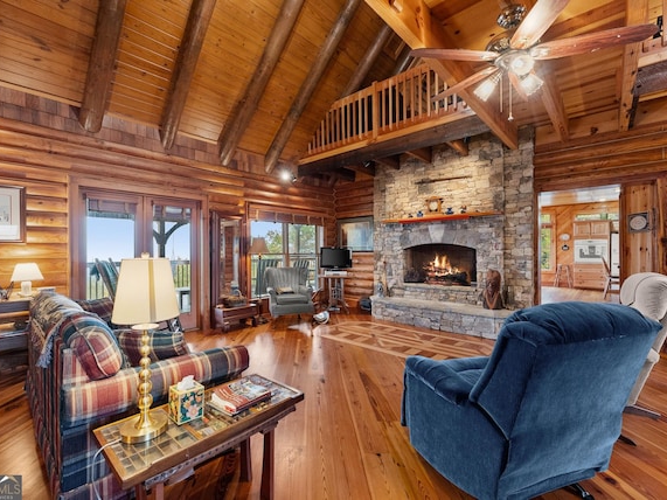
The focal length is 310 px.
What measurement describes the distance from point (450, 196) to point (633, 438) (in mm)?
4006

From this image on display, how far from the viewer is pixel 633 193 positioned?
437 cm

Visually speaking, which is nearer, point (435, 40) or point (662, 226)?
point (435, 40)

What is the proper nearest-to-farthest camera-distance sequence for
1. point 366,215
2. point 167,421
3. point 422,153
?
point 167,421
point 422,153
point 366,215

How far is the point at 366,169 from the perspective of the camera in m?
6.51

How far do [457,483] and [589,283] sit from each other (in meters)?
10.0

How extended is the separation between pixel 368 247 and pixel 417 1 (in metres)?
4.84

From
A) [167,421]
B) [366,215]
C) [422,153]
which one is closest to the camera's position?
[167,421]

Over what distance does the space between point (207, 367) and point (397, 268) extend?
4.85 m

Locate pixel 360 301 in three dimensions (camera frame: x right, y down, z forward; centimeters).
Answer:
(56, 111, 669)

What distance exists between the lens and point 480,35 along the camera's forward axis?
3100 millimetres

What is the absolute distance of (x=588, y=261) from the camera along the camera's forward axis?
9.23 meters

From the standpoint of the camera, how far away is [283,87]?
17.3ft

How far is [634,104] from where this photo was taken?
3.83m

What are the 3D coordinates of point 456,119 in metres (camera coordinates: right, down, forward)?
(1.61, -1.72, 4.19)

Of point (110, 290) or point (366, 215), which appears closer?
point (110, 290)

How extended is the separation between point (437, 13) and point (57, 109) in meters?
4.47

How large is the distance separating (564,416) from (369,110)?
17.5 ft

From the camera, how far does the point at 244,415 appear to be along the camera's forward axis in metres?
1.45

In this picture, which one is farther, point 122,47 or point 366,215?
point 366,215

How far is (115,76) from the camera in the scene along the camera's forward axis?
3925 millimetres

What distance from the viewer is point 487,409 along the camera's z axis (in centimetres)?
146

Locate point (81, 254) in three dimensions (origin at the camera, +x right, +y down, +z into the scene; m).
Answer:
(-3.31, 0.06, 3.97)
